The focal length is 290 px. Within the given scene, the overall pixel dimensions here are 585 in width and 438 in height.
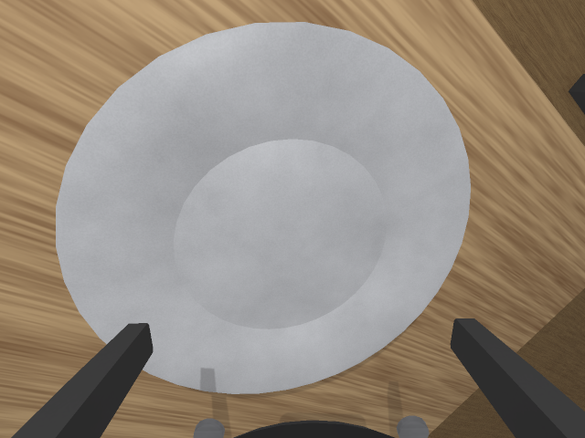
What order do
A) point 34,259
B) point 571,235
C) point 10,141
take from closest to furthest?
point 10,141
point 34,259
point 571,235

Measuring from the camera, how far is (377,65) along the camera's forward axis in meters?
0.133

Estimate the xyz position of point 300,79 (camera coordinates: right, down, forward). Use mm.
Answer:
(3, -63, 131)

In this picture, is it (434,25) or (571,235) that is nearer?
(434,25)

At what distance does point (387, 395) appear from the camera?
28.1 centimetres

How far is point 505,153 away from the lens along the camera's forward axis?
0.190 metres

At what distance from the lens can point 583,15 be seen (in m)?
1.085

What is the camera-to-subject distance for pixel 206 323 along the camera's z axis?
0.608 ft

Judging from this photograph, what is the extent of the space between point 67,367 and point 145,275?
3.61 inches

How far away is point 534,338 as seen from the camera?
6.582 feet

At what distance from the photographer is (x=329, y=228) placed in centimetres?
17.9

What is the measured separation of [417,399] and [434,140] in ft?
0.887

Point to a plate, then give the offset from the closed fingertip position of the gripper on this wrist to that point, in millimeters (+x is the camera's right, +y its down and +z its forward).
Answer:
(264, 206), offset (-19, -49, 57)

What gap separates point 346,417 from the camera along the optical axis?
0.281m

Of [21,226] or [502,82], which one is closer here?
[21,226]

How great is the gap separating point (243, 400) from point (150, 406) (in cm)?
6.9

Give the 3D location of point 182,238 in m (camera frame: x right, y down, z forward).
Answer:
(-0.060, 0.011, 0.160)
